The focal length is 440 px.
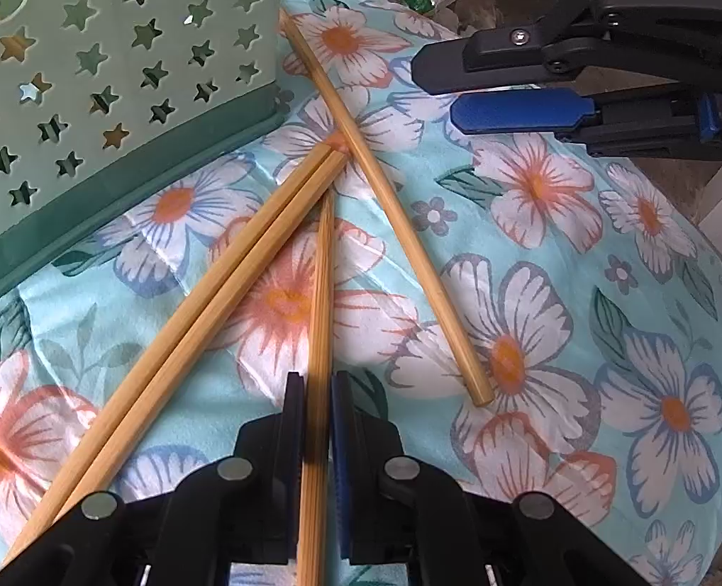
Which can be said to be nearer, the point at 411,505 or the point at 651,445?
the point at 411,505

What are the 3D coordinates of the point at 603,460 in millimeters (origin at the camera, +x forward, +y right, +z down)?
(120, 81, 55)

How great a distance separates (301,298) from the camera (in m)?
0.135

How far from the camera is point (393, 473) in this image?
78 mm

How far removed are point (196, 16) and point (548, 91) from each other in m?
0.136

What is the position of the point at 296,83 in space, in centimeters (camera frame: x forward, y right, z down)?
(18.4, -2.8, -9.7)

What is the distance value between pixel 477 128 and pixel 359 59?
0.232 feet

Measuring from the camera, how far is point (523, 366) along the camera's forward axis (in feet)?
0.444

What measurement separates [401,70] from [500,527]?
0.635 feet

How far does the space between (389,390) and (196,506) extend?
0.072m

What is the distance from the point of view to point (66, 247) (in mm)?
130

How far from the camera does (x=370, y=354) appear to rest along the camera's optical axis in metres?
0.130

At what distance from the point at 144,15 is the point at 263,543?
13.4 centimetres

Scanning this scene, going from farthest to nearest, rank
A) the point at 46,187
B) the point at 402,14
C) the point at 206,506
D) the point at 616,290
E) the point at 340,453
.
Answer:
the point at 402,14 > the point at 616,290 > the point at 46,187 > the point at 340,453 > the point at 206,506

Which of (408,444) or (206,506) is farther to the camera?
(408,444)

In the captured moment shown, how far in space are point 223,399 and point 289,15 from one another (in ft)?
0.658

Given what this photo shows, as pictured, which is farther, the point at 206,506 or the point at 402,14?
the point at 402,14

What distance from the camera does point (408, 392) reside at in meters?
0.126

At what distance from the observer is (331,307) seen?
0.135 meters

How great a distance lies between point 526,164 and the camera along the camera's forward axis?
18.1cm

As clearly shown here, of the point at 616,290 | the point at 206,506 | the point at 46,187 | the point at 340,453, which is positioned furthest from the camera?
the point at 616,290

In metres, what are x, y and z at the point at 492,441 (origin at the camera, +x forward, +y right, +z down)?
(0.122, 0.040, 0.045)

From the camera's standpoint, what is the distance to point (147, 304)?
0.120m
